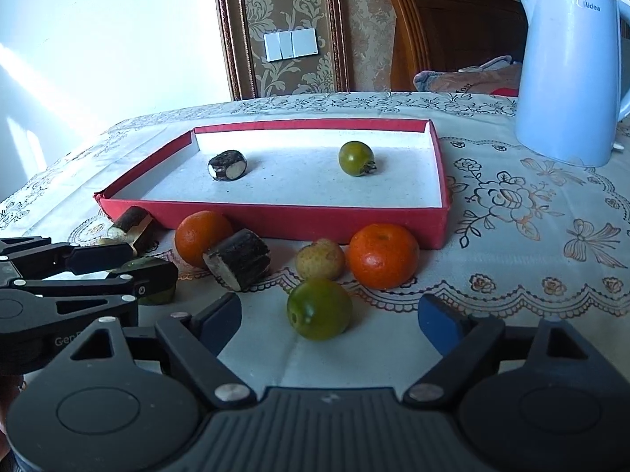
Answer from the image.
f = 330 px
Prompt: I want the one farther from the camera, the green tomato at pixel (318, 305) or the pale blue kettle.
Response: pale blue kettle

Prompt: Find the distance between the tray and the camera. Give it in mm. A rough figure will do. Digits only.
Response: 303

Prompt: How far apart are the tray at pixel (293, 193) and the green tomato at pixel (318, 305) in real space, point to point, in mm? A rough figure will do. Digits only.
Response: 157

Prompt: Could you tell me the width of the green tomato at pixel (318, 305), in mm? A rough figure will do. Digits only.
Response: 34

